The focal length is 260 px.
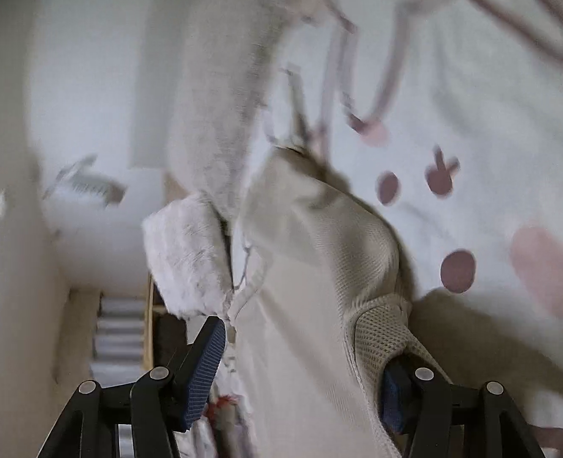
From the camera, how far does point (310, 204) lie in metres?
0.21

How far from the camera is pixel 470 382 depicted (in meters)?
0.08

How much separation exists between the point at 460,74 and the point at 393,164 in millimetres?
72

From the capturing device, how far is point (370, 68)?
164 mm

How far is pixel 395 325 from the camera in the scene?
0.09m

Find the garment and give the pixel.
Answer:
(314, 286)

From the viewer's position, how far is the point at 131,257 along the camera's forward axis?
4.376ft

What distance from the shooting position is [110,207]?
3.648 ft

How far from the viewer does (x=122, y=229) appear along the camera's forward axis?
120.9 cm

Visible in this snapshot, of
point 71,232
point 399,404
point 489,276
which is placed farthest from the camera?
point 71,232

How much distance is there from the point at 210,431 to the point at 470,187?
29.11 inches

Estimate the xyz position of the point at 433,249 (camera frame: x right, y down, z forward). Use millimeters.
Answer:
(78, 9, 117)

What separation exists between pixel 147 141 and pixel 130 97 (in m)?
0.22

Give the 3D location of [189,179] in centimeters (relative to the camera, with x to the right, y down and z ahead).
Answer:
(-26.1, -14.5, 70.7)

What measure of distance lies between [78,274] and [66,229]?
36.4 centimetres

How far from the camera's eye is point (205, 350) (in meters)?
0.09

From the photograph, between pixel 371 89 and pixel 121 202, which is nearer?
pixel 371 89

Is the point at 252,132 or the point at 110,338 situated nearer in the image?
the point at 252,132
